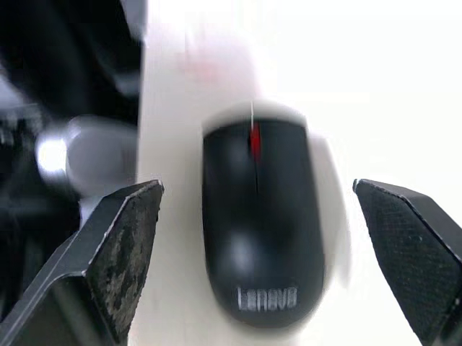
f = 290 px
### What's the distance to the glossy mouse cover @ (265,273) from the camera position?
Approx. 12.2cm

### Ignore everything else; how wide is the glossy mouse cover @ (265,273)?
Approx. 5.8cm

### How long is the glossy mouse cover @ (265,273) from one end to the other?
Approx. 9.8cm

